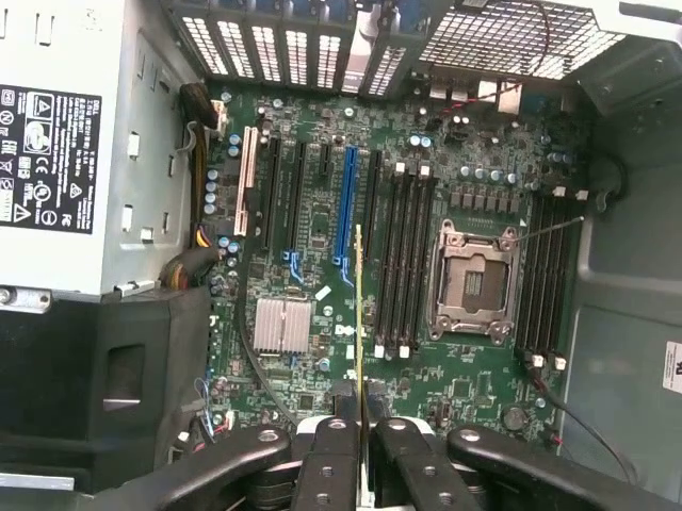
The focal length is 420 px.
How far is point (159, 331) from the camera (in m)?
0.226
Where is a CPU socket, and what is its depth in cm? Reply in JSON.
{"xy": [474, 268], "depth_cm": 35.9}
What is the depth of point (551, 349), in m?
0.366
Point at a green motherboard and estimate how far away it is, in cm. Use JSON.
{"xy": [474, 164], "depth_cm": 35.9}
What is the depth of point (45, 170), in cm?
19.4
